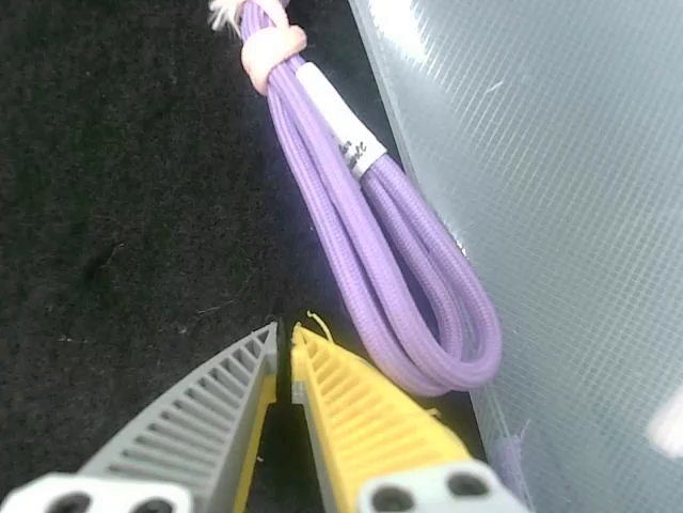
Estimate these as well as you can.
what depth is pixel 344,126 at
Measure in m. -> Somewhere near 0.128 meters.
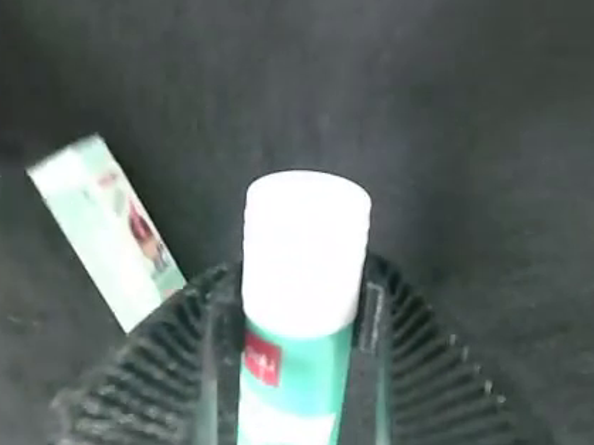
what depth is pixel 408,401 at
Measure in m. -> Somewhere near 0.095 meters.
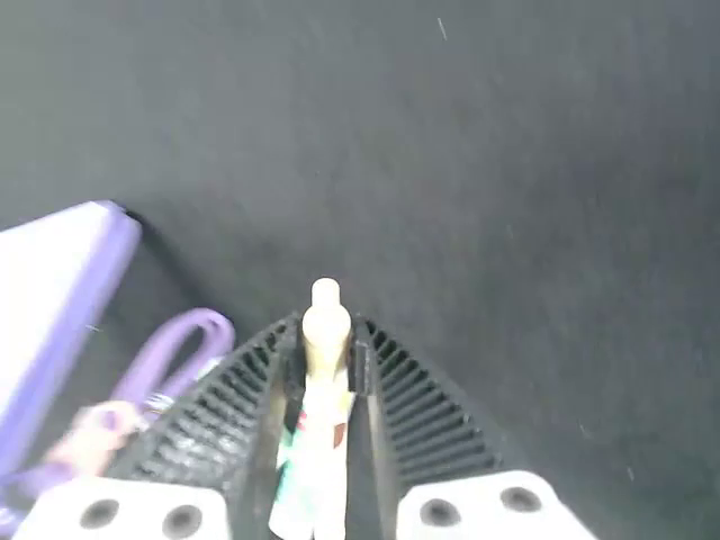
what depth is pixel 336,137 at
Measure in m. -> Somewhere near 0.267 meters.
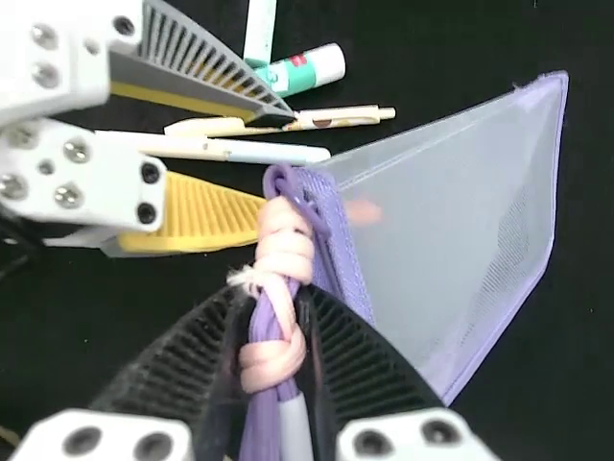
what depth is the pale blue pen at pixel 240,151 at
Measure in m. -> Somewhere near 0.258 meters.
